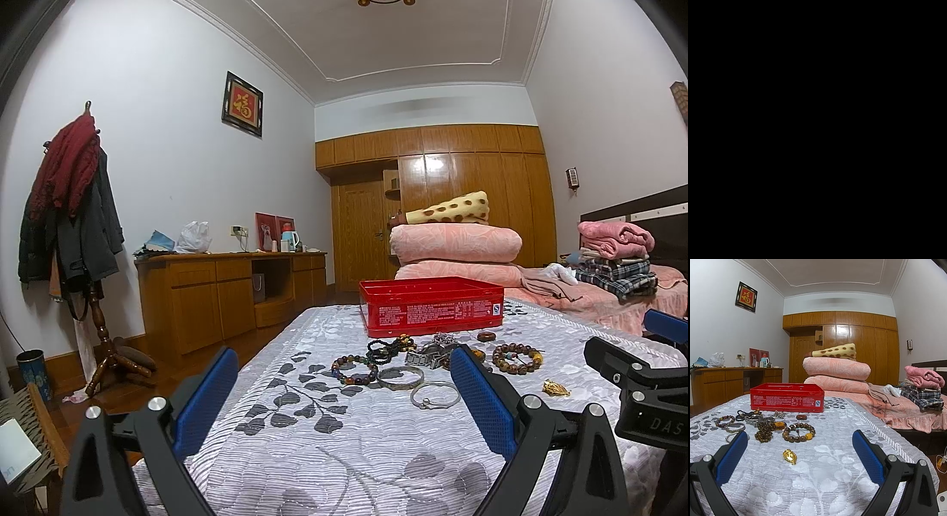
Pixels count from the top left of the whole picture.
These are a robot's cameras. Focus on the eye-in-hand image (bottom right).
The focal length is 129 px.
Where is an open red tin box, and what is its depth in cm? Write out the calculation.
Position in the image: (787, 397)
Edge pixels: (750, 396), (824, 398)
Size in the image = √((824 - 750)² + (398 - 396)²) = 74 px
Physical size ≈ 23.9 cm
Distance from the camera = focal length · physical size / size in the image = 129 · 23.9 / 74 = 41.7 cm
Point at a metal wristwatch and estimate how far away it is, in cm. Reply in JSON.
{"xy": [757, 420], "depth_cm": 28.8}
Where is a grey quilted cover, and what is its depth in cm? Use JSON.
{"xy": [820, 498], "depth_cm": 10.5}
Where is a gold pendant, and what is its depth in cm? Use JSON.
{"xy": [789, 456], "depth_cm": 17.5}
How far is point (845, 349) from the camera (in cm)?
112.0
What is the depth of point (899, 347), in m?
2.63
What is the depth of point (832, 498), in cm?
10.3
